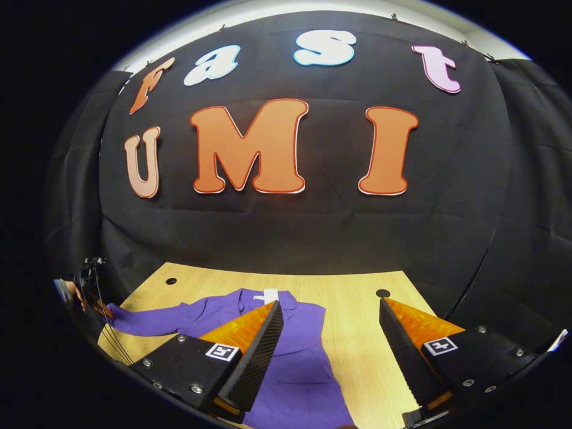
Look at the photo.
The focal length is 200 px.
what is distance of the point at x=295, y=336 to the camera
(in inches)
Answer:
16.4in or so.
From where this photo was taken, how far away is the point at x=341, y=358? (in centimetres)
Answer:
Somewhere near 32.1cm.
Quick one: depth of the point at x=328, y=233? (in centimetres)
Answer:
I'd say 62.5cm.
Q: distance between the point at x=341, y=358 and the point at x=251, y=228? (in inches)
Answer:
Just about 20.6in.
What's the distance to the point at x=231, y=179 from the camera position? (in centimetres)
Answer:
Approximately 57.2cm.
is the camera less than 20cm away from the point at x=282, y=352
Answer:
no
